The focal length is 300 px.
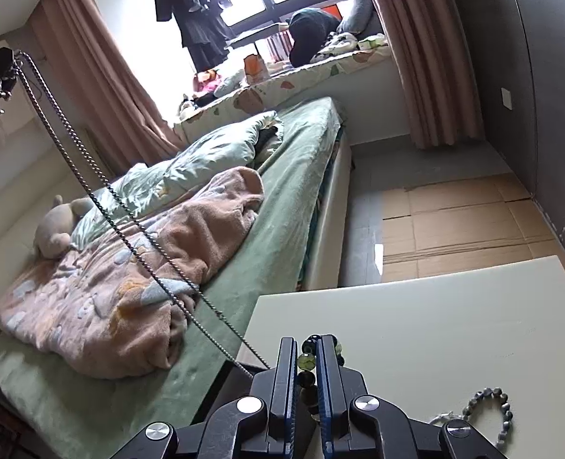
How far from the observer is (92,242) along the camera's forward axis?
1088 millimetres

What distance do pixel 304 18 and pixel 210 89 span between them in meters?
1.056

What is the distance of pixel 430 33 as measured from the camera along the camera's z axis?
1.100 metres

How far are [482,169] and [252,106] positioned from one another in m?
1.345

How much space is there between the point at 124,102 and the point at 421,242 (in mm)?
2020

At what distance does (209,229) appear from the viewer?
59.2 cm

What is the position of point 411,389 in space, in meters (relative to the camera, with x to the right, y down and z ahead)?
(0.126, 0.154, 0.242)

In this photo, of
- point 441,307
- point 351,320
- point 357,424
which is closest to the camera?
point 357,424

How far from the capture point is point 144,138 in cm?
194.3

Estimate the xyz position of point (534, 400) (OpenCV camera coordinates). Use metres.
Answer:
(0.229, 0.147, 0.163)

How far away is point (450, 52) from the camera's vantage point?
1141mm

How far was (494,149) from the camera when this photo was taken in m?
1.308

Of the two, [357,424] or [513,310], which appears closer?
[357,424]

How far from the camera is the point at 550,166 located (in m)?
0.699

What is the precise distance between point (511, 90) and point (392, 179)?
2.533 ft

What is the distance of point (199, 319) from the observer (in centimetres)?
46.4

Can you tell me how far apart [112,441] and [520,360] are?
0.553 metres

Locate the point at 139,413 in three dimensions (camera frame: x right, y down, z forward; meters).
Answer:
(-0.223, 0.264, 0.346)

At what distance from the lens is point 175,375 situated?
381mm

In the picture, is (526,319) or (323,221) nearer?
(526,319)

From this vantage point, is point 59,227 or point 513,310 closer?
point 513,310

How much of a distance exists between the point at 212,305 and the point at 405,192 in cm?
112.5

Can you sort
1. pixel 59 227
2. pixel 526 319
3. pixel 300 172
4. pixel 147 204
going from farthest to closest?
1. pixel 59 227
2. pixel 147 204
3. pixel 300 172
4. pixel 526 319
